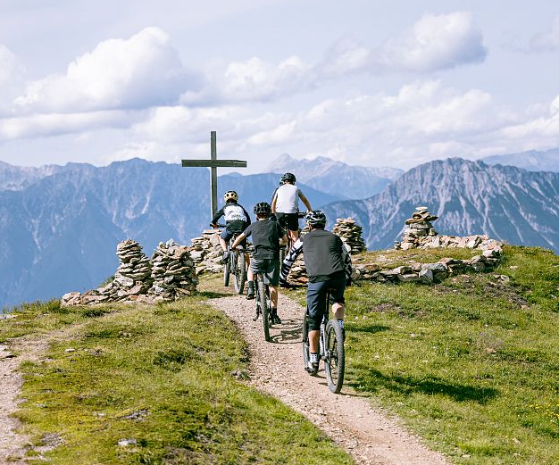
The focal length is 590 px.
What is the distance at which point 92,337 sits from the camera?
15792 mm

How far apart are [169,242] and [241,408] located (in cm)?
1597

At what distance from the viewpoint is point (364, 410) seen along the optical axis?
12.2 meters

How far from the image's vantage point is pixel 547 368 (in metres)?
16.4

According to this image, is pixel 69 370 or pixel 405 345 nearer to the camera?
pixel 69 370

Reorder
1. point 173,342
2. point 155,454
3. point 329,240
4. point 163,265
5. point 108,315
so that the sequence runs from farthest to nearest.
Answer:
point 163,265
point 108,315
point 173,342
point 329,240
point 155,454

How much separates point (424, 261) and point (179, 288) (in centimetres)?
1203

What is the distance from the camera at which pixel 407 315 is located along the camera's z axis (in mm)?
20808

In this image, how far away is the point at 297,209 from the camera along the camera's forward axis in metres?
21.6

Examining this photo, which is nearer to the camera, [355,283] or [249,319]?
[249,319]

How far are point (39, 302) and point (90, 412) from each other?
12.1m

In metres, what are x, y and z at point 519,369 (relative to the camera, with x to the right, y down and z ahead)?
(6.48, 3.69, 15.96)

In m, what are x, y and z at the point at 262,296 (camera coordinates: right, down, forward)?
(-0.45, 1.76, 16.18)

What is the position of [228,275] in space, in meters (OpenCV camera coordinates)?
(-2.18, 1.82, 25.08)

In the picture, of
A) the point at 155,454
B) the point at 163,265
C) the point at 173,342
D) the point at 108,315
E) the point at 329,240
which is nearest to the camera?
the point at 155,454

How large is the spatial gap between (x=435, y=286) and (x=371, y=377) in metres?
11.4

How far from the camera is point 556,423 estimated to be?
1273 centimetres

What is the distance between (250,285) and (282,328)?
1.67 metres

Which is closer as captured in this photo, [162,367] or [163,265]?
[162,367]

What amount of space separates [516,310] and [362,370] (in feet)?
36.9

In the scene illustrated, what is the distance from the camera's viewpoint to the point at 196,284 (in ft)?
77.8

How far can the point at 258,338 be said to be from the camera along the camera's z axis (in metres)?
17.2

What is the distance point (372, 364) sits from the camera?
587 inches
